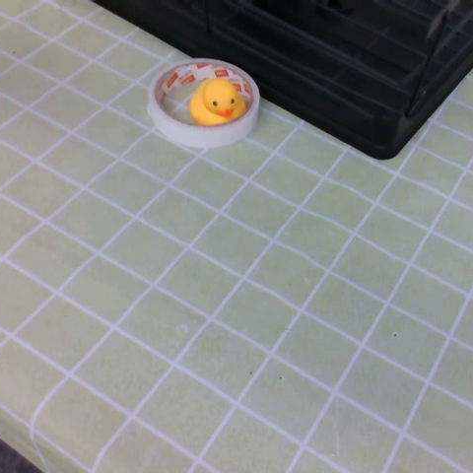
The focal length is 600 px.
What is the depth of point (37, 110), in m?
0.50
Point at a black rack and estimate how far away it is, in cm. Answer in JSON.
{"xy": [380, 58], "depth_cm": 58.0}
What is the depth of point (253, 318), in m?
0.41
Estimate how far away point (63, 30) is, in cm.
55.8
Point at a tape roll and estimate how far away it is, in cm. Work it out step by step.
Position in the image: (204, 136)
Endpoints: (148, 102), (259, 102)
Apparent size = 259 - 148 = 111 px
Physical size ≈ 9.3 cm
Depth = focal length * physical size / apparent size = 600 * 9.3 / 111 = 50.3 cm
